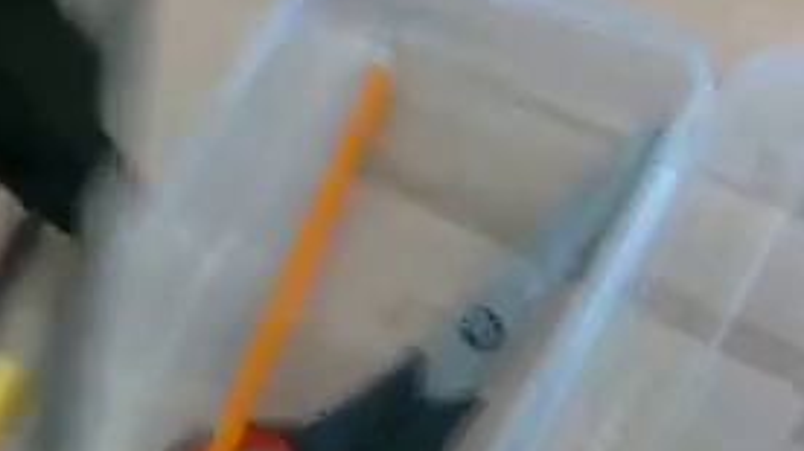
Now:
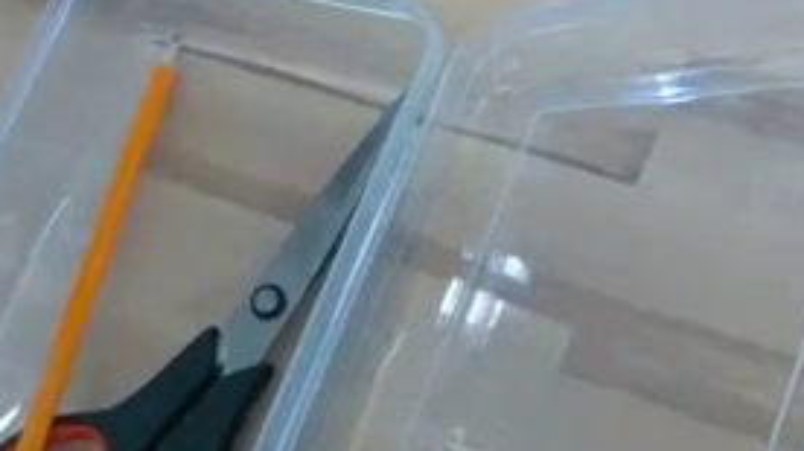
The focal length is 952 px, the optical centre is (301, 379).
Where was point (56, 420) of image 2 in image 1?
[247, 424]
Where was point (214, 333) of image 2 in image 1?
[420, 357]
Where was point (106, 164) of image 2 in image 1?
[314, 162]
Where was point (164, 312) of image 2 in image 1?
[370, 328]
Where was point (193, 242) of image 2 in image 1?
[402, 255]
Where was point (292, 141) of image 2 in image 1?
[518, 163]
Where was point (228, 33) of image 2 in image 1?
[457, 43]
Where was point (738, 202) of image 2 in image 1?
out of view
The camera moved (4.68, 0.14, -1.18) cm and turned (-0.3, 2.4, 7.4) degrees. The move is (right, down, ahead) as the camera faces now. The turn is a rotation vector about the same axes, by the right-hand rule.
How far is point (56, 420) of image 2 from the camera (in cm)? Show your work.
Same point in image 1: (247, 424)
Lens distortion: small
With the camera's turn undone = (247, 424) rotated by (0.3, -2.4, -7.4) degrees = (213, 428)
Shift in x = 213 - 56 = 157 px
Pixels from centre = 213 - 301 = -88 px
Depth = (focal length * move right - pixels from centre * move ahead) / shift = (952 * 4.68 - (-88) * (-1.18)) / 157 = (4455.36 - 103.84) / 157 = 4351.52 / 157 = 27.7 cm
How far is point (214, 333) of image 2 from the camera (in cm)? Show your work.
Same point in image 1: (420, 357)
Lens distortion: small
With the camera's turn undone = (420, 357) rotated by (0.3, -2.4, -7.4) degrees = (376, 340)
Shift in x = 376 - 214 = 162 px
Pixels from centre = 376 - 301 = 75 px
Depth = (focal length * move right - pixels from centre * move ahead) / shift = (952 * 4.68 - 75 * (-1.18)) / 162 = (4455.36 - (-88.5)) / 162 = 4543.86 / 162 = 28.0 cm
